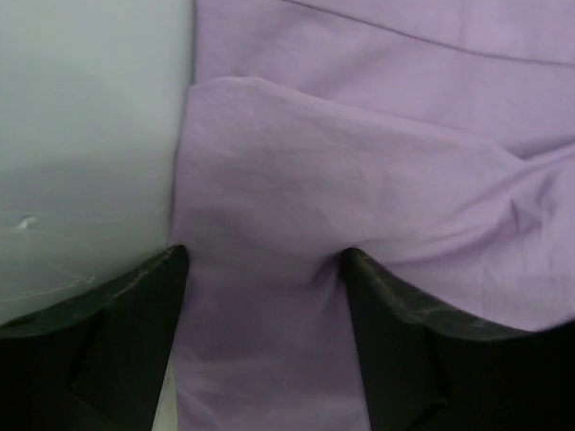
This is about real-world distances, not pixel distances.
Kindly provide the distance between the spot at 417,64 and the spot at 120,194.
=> 12.3 centimeters
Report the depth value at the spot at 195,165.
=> 13.3 centimeters
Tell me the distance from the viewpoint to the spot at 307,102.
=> 13.6 centimeters
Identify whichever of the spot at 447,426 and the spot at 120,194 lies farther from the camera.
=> the spot at 120,194
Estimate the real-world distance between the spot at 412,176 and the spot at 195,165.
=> 8.3 centimeters
